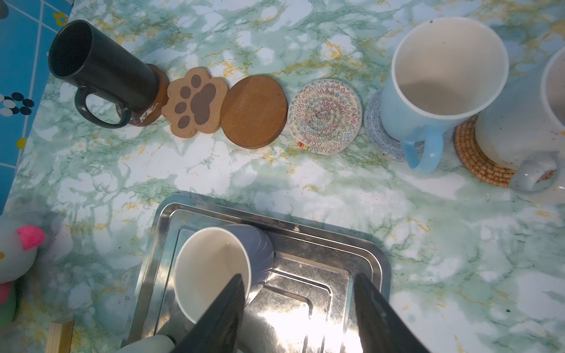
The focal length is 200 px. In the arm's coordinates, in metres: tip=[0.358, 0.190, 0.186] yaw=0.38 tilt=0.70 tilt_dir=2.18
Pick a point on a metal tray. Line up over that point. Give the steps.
Metal tray: at (320, 254)
Where the gripper would land: (317, 243)
Gap right in the image ≈ 0.003 m
Gap up in the image ≈ -0.013 m
Image right, in the arm's axes = (cos(yaw), sin(yaw)) = (cos(0.38), sin(0.38)) = (0.929, 0.371)
Image up, in the arm's axes = (-sin(yaw), cos(yaw)) = (-0.371, 0.929)
Move = gap right · image right + gap up · image up = 0.003 · (0.929, 0.371) + (-0.013) · (-0.371, 0.929) = (0.008, -0.011) m
Goal = tip + move = (0.358, 0.190) + (0.008, -0.011) = (0.366, 0.179) m
Length of the move = √(0.008² + (-0.011)²) = 0.014 m
Lined up already (within 0.02 m)? 0.014 < 0.02, so yes
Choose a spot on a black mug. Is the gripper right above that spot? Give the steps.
Black mug: at (100, 64)
Where the gripper would land: (317, 243)
Gap right in the image ≈ -0.283 m
Gap up in the image ≈ 0.217 m
Image right, in the arm's axes = (cos(yaw), sin(yaw)) = (cos(0.38), sin(0.38)) = (0.929, 0.371)
Image up, in the arm's axes = (-sin(yaw), cos(yaw)) = (-0.371, 0.929)
Move = gap right · image right + gap up · image up = -0.283 · (0.929, 0.371) + 0.217 · (-0.371, 0.929) = (-0.343, 0.097) m
Goal = tip + move = (0.358, 0.190) + (-0.343, 0.097) = (0.015, 0.287) m
Length of the move = √((-0.343)² + 0.097²) = 0.356 m
Lined up (within 0.02 m)? 0.356 ≥ 0.02, so no
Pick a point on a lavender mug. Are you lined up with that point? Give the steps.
Lavender mug: at (259, 250)
Where the gripper would land: (317, 243)
Gap right in the image ≈ -0.062 m
Gap up in the image ≈ -0.004 m
Image right, in the arm's axes = (cos(yaw), sin(yaw)) = (cos(0.38), sin(0.38)) = (0.929, 0.371)
Image up, in the arm's axes = (-sin(yaw), cos(yaw)) = (-0.371, 0.929)
Move = gap right · image right + gap up · image up = -0.062 · (0.929, 0.371) + (-0.004) · (-0.371, 0.929) = (-0.056, -0.027) m
Goal = tip + move = (0.358, 0.190) + (-0.056, -0.027) = (0.302, 0.163) m
Length of the move = √((-0.056)² + (-0.027)²) = 0.062 m
Lined up (within 0.02 m)? 0.062 ≥ 0.02, so no
